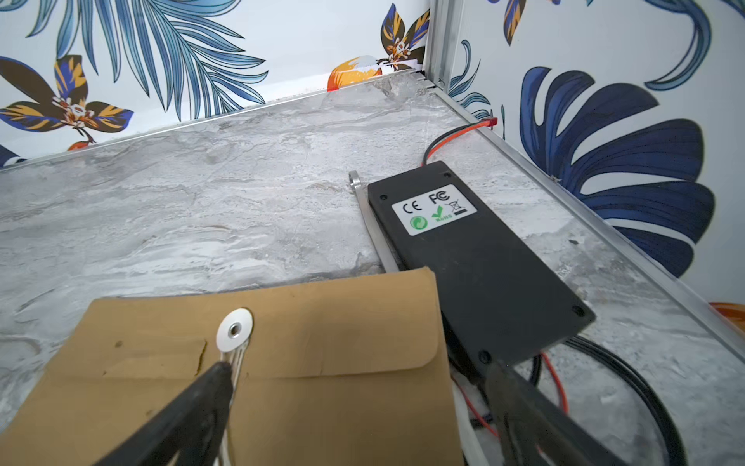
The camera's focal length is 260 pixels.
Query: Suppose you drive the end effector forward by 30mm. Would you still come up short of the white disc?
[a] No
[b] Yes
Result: b
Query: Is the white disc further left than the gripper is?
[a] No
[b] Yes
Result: b
